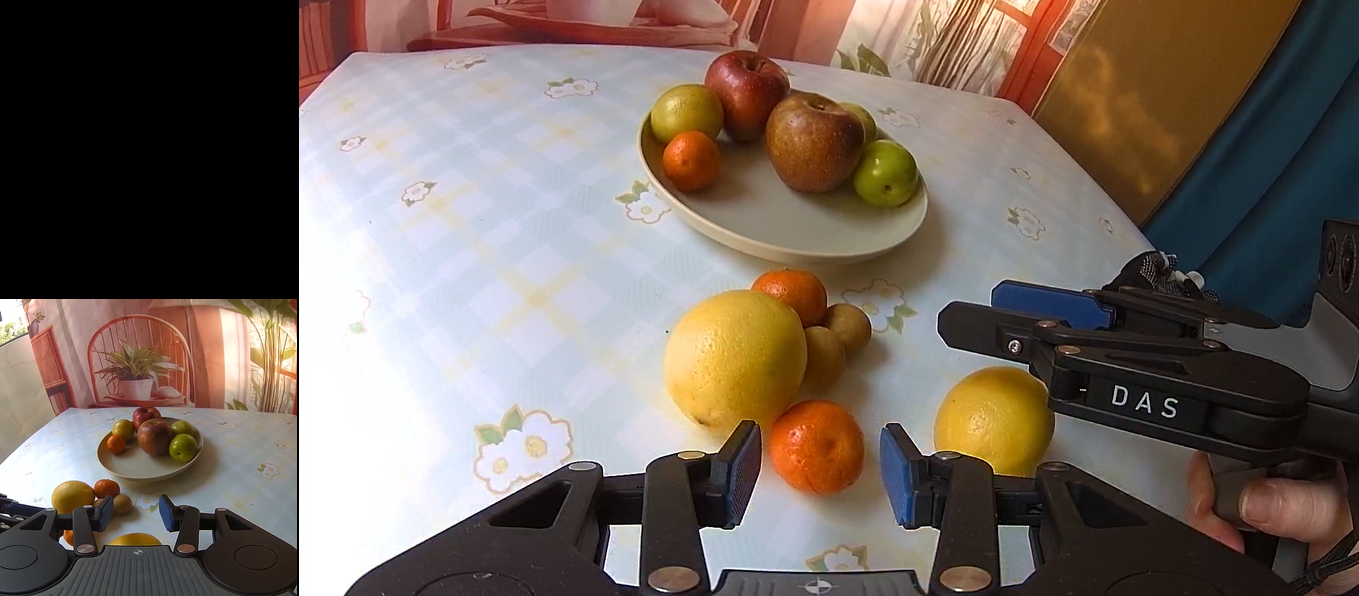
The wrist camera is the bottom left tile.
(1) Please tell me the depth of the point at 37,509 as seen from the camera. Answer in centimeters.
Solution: I'd estimate 16.1 centimeters.
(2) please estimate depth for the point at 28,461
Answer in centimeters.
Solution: The depth is 36.8 centimeters.
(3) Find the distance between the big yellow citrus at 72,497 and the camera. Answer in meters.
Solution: Close to 0.192 meters.
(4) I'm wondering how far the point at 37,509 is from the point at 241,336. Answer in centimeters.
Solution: Approximately 64.9 centimeters.
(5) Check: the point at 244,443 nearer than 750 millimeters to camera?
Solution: yes
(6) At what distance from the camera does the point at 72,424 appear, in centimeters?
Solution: Somewhere near 50.9 centimeters.
